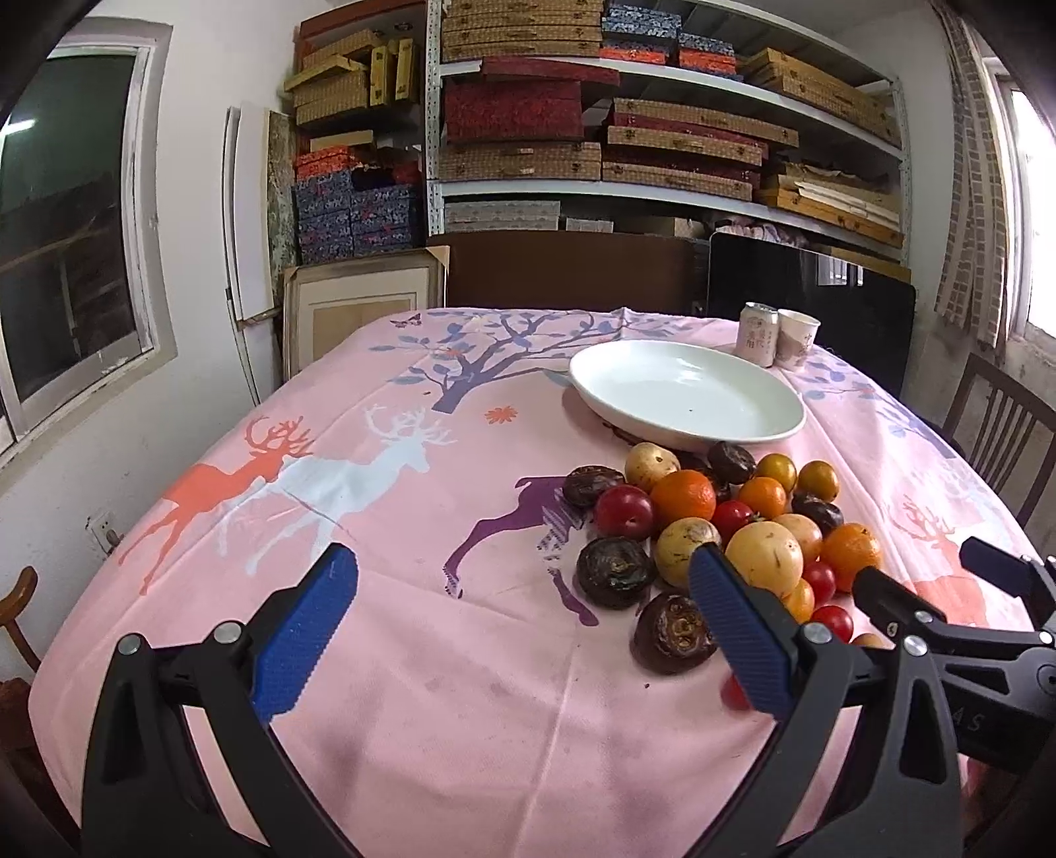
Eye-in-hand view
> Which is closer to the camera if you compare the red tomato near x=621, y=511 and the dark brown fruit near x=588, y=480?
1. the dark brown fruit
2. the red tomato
2
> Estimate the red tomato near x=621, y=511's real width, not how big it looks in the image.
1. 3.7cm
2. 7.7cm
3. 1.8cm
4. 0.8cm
1
